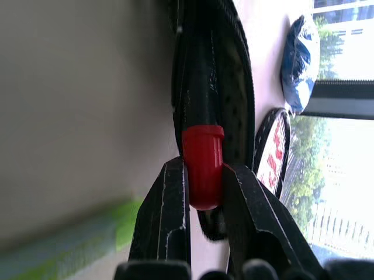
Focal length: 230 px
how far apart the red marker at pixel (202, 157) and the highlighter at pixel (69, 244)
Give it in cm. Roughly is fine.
8 centimeters
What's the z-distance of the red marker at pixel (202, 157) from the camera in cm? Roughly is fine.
9 centimeters
